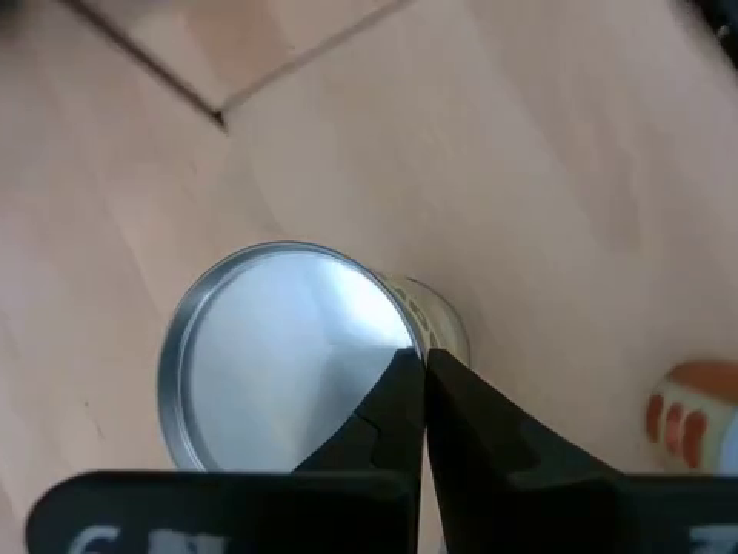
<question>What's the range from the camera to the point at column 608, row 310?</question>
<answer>8.1 inches</answer>
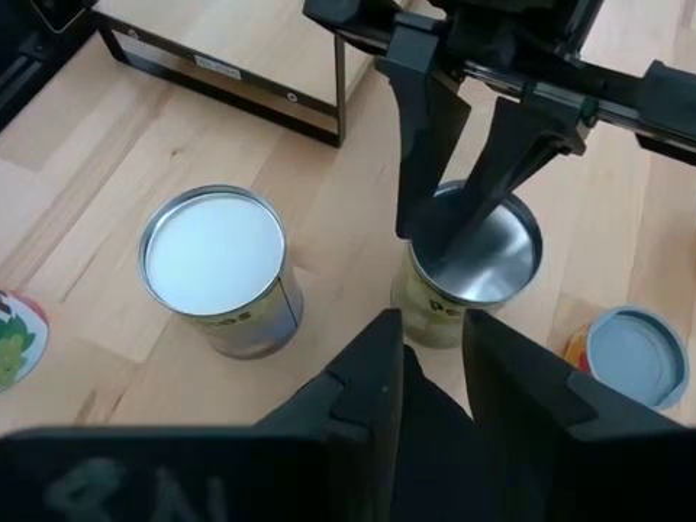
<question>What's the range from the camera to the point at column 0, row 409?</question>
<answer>11.5 inches</answer>
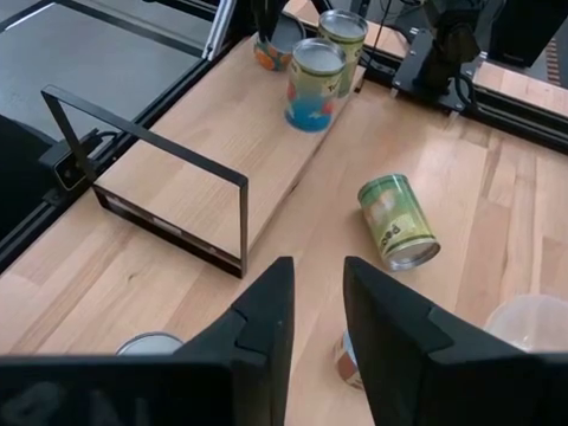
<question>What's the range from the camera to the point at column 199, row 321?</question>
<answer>16.0 inches</answer>
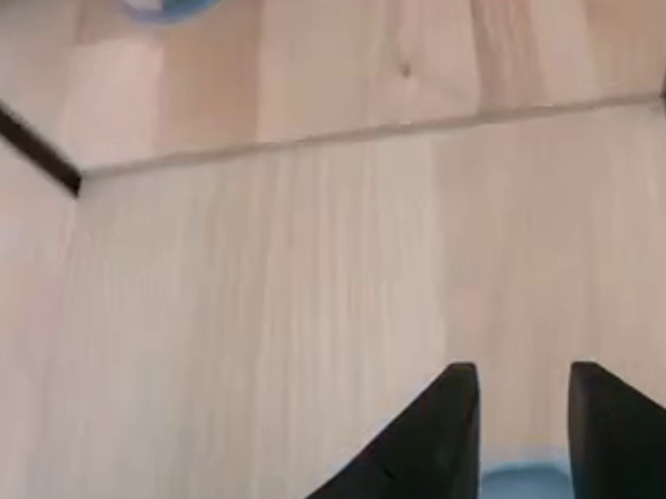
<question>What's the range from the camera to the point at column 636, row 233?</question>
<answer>7.6 inches</answer>
